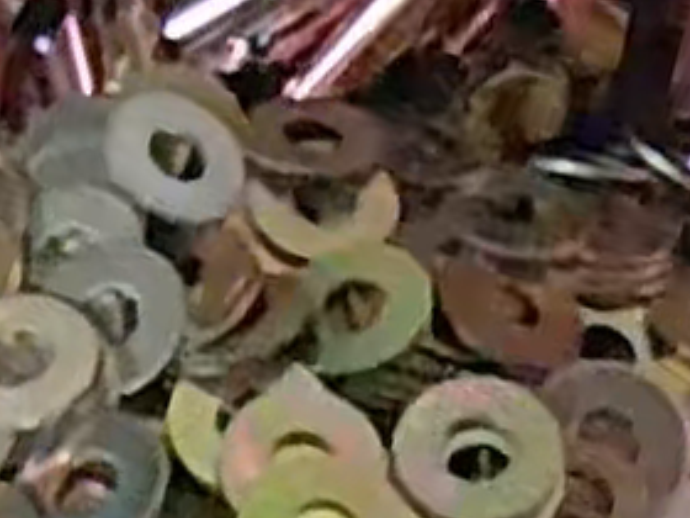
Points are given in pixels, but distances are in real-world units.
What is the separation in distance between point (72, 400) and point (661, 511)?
0.089 metres

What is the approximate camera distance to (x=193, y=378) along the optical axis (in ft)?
0.922

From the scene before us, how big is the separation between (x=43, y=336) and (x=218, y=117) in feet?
0.172

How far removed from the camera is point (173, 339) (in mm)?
284

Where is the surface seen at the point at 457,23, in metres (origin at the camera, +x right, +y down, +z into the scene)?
(0.019, -0.041, 0.321)

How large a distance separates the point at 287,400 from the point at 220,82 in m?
0.067

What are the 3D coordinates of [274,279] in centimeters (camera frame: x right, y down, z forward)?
(-1.1, 0.3, 29.2)

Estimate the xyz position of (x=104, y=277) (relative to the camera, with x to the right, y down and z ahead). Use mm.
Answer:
(-37, 3, 289)

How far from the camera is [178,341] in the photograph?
284 mm

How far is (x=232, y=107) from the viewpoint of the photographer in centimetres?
31.6

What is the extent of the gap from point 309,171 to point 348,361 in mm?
40

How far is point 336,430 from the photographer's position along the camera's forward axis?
0.278 metres

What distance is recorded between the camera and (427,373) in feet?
0.938

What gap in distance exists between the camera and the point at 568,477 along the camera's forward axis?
276 millimetres

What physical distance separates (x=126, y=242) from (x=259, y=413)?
37mm

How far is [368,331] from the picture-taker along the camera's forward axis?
29.0cm

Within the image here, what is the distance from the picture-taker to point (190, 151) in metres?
0.306

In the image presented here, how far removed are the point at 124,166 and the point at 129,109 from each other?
11mm
